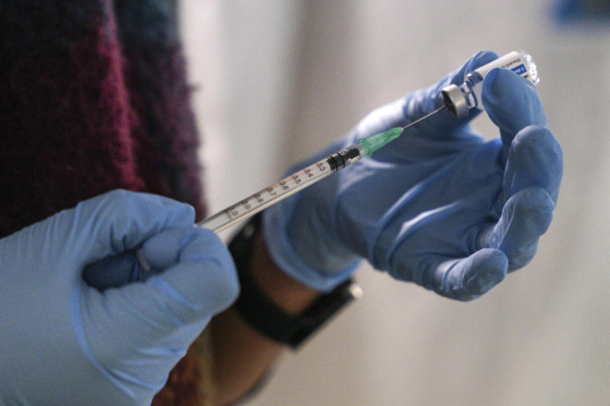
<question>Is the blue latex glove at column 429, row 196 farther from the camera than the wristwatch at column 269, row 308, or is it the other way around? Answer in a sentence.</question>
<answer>The wristwatch sits farther back.</answer>
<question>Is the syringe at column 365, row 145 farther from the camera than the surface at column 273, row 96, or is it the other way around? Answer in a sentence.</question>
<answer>The surface at column 273, row 96 sits farther back.</answer>
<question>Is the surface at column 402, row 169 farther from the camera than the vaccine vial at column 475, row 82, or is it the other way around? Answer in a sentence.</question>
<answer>The surface at column 402, row 169 sits farther back.</answer>
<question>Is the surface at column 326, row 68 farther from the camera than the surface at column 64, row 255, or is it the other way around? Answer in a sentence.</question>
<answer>The surface at column 326, row 68 sits farther back.</answer>
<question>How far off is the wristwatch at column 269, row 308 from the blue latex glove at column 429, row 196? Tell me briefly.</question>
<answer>About 111 mm.</answer>
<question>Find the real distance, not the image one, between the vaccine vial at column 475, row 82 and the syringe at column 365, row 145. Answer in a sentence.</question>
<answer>It comes to 47 mm.</answer>
